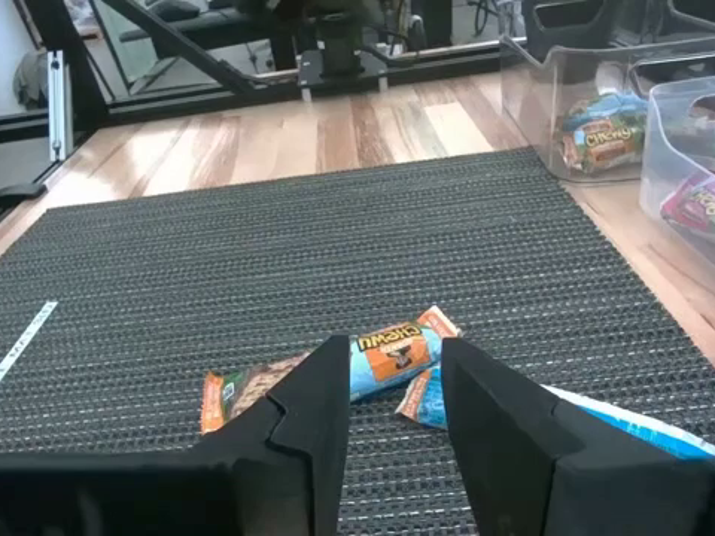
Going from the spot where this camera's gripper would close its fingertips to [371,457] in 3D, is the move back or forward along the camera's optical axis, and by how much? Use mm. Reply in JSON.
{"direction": "forward", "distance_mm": 112}

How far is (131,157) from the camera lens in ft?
1.95

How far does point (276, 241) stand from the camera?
0.39 meters

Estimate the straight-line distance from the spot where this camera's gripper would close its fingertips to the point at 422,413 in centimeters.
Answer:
13.2

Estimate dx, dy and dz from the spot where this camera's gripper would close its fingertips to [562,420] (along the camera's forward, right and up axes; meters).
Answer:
(-0.042, 0.019, -0.002)

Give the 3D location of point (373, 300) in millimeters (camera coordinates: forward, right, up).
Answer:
(313, 10, -21)

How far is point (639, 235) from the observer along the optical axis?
33.5 centimetres

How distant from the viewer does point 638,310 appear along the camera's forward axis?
0.907ft

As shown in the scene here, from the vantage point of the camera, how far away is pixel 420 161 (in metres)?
0.48

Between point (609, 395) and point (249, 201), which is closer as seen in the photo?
point (609, 395)

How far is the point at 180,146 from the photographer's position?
604 millimetres

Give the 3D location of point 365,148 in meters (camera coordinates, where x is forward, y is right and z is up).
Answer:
(0.519, 0.009, 0.128)

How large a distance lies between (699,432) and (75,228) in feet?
1.61

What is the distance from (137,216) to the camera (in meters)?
0.46

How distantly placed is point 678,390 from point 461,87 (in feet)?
1.70

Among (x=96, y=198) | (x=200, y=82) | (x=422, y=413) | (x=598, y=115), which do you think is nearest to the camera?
(x=422, y=413)

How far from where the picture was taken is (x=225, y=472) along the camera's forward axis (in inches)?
1.41

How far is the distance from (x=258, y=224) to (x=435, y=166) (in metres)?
0.18

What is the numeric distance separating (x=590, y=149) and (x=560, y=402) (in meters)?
0.37

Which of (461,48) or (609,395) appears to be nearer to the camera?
(609,395)

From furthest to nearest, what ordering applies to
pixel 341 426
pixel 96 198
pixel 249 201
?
pixel 96 198, pixel 249 201, pixel 341 426

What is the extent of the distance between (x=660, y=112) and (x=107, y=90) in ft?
2.32

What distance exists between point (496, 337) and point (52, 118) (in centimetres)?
64.7

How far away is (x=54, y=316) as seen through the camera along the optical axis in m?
0.34

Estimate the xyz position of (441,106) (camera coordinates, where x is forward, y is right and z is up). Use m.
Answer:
(0.601, 0.104, 0.199)

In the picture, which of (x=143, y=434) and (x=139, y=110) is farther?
(x=139, y=110)

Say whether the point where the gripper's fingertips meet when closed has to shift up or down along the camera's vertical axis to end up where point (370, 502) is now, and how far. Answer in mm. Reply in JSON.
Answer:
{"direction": "down", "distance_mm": 80}
